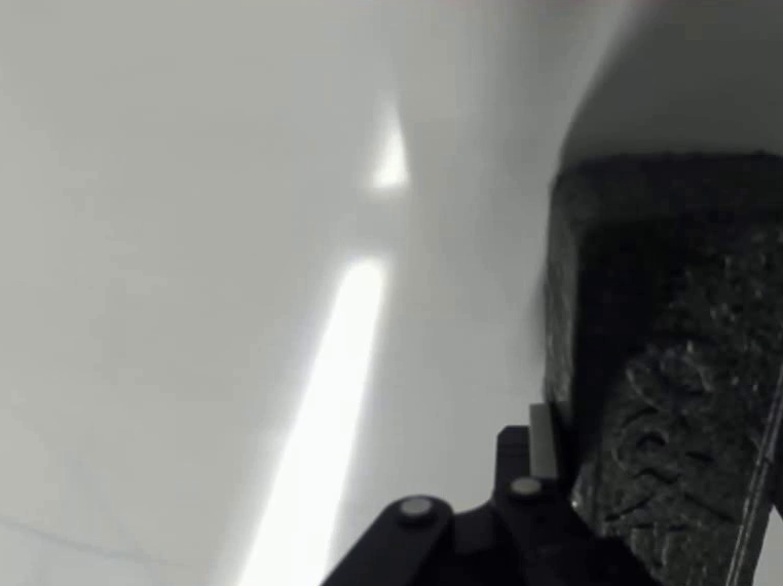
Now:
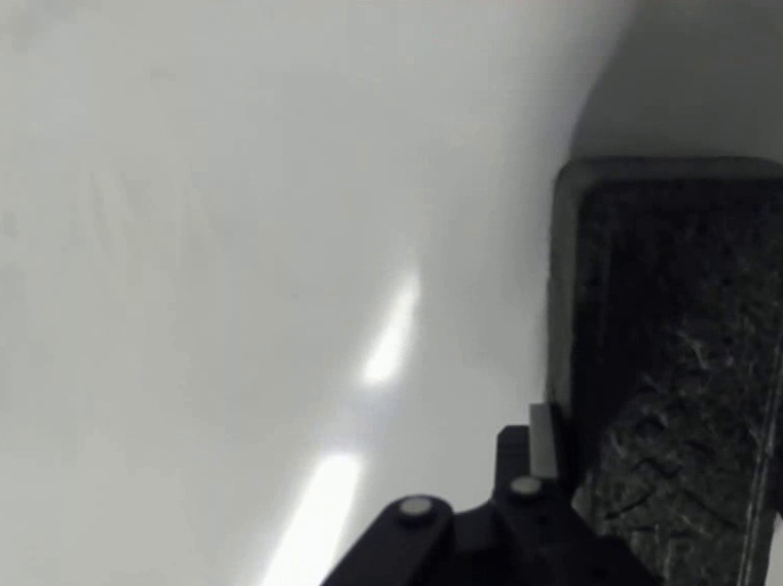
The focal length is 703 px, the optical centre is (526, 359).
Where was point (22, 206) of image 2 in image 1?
out of view
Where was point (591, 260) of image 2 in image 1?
moved
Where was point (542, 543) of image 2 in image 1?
on the gripper
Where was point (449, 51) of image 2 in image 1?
out of view
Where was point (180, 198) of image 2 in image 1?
out of view
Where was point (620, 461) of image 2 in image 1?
moved
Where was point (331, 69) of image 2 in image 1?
out of view
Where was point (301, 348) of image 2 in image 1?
out of view
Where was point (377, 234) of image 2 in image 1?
out of view
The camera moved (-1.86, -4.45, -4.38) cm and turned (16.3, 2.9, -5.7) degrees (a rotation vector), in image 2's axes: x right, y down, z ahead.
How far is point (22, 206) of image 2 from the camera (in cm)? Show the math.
In image 1: out of view, so can't triangulate
Depth by eye ≈ 15.2 cm
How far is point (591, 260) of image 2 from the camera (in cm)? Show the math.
In image 1: it moved, so can't triangulate
Depth by eye ≈ 13.0 cm
